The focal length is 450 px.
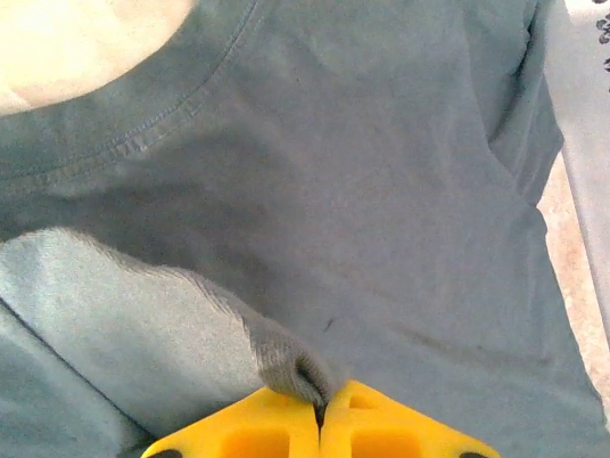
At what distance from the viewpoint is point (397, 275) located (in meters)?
0.311

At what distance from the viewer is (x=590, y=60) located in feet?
1.288

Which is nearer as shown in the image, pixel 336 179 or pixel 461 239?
pixel 336 179

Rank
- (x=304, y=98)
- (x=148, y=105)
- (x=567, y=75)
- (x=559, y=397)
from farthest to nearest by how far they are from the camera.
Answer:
(x=559, y=397)
(x=567, y=75)
(x=304, y=98)
(x=148, y=105)

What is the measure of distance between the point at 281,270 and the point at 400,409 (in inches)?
7.26

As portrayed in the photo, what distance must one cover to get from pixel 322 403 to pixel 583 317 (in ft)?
1.658

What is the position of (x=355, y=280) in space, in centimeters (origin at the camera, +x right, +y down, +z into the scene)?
(3.3, 3.4, 28.9)

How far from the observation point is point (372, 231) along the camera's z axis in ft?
0.968

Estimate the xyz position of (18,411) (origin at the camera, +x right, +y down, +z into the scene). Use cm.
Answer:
(-11.3, 7.2, 17.6)

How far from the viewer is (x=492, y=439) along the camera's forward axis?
0.393m

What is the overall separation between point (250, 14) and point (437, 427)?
0.226 m

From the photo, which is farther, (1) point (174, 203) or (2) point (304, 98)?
(2) point (304, 98)

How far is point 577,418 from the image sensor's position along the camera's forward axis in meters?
0.488

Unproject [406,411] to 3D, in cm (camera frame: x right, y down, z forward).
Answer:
(1.8, 3.1, 7.6)

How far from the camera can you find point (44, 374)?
0.565 feet

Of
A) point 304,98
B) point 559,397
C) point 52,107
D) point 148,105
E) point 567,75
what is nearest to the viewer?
point 52,107

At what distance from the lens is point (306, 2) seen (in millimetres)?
256

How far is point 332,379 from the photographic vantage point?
84 millimetres

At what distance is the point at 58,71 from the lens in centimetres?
19.1

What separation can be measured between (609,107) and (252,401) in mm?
457

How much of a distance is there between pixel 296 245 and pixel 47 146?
0.134 metres

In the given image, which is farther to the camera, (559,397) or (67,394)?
(559,397)

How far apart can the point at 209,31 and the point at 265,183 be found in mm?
81
